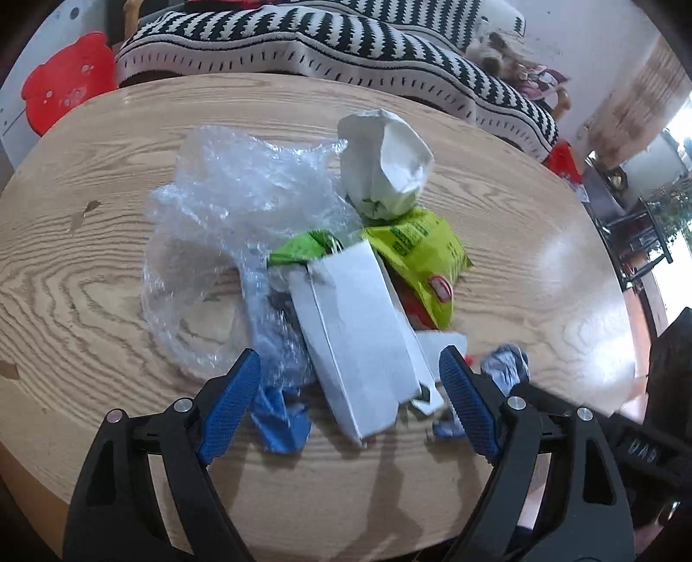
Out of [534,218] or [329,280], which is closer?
[329,280]

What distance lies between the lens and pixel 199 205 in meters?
0.117

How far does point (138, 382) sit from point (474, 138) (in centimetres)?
51.3

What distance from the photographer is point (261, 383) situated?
0.364 feet

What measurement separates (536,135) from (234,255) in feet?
3.698

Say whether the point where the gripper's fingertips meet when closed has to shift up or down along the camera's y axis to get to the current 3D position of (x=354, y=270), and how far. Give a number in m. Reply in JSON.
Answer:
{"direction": "up", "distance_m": 0.039}

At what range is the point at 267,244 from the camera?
133 mm

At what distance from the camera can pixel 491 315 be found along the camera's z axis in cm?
20.7

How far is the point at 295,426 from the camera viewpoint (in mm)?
110

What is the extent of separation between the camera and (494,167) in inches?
13.14

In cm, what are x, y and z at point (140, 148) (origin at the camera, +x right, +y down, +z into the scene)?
(-21.6, -13.8, 18.8)

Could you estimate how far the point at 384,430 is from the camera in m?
0.147

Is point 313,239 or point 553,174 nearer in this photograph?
point 313,239

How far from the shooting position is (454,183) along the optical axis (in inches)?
10.86

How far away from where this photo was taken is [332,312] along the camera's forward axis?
0.119 meters

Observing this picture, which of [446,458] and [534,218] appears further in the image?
[534,218]

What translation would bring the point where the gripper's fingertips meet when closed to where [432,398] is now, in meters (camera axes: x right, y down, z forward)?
(0.054, 0.040, 0.020)

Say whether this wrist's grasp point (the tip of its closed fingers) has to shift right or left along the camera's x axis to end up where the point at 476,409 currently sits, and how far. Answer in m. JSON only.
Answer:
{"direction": "right", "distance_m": 0.044}

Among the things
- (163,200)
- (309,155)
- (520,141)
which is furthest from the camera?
(520,141)

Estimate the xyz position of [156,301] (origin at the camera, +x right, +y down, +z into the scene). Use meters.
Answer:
(-0.125, 0.014, 0.142)

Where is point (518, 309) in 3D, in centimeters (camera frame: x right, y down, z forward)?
(16.8, 2.9, 22.1)

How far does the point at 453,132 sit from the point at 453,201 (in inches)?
6.88

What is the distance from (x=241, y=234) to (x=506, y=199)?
13.09 inches

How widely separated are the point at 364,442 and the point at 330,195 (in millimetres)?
149

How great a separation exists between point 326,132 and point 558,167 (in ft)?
7.322

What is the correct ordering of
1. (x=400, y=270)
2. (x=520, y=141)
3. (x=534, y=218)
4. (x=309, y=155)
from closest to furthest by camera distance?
1. (x=309, y=155)
2. (x=400, y=270)
3. (x=534, y=218)
4. (x=520, y=141)

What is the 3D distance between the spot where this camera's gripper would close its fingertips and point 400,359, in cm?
2.8
